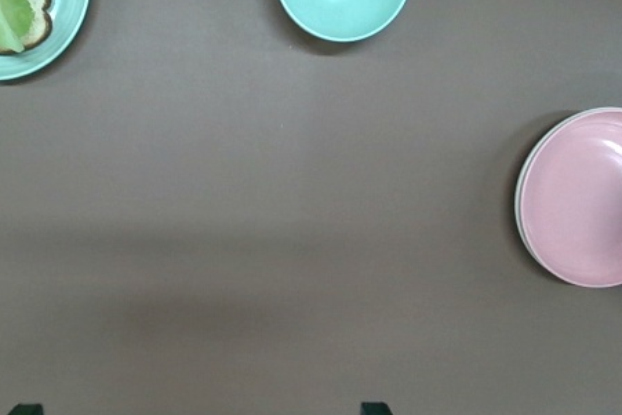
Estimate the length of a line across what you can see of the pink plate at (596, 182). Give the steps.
Actual size ≈ 19.8 cm
Edge pixels: (595, 109), (595, 286)
Size in pixels = 286 - 109 = 177 px
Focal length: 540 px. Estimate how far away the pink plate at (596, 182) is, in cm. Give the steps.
Depth = focal length × actual size / size in pixels = 540 × 19.8 / 177 = 60.4 cm
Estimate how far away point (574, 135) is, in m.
0.581
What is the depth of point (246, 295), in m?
0.599
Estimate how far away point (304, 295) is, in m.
0.604
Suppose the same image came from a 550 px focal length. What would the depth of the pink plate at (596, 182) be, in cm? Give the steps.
Depth = focal length × actual size / size in pixels = 550 × 19.8 / 177 = 61.5 cm
